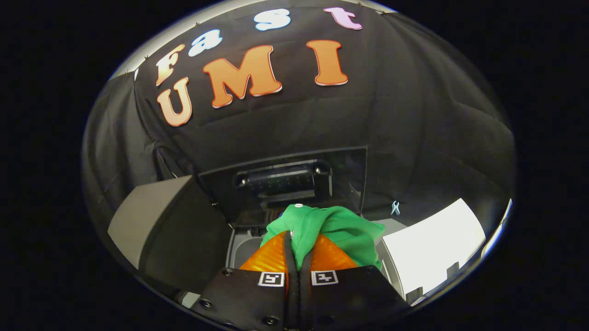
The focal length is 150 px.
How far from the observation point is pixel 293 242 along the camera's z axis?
0.360 ft

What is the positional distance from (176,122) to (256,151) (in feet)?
2.106

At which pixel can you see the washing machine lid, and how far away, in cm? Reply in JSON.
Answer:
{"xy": [285, 184], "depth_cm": 33.3}

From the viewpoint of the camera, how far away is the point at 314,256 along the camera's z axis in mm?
90

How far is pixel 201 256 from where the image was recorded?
24.3 centimetres

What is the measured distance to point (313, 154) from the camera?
0.987 ft

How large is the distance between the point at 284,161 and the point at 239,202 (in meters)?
0.175

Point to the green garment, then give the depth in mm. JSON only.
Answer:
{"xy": [340, 230], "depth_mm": 127}

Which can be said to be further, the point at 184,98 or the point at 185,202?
the point at 184,98

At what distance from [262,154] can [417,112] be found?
1033mm

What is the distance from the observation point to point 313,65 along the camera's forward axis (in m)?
0.557

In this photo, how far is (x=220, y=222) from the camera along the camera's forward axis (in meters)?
0.357

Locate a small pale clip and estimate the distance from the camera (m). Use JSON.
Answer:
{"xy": [395, 208], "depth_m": 1.122}

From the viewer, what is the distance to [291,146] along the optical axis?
0.842 m

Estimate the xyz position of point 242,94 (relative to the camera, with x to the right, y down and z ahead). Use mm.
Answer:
(-291, -461, 641)

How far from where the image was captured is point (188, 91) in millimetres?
577

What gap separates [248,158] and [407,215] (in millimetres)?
1402

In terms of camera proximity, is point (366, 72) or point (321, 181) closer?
point (321, 181)

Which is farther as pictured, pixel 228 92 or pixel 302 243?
pixel 228 92

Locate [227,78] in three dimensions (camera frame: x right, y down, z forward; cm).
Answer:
(-37.2, -55.8, 57.0)
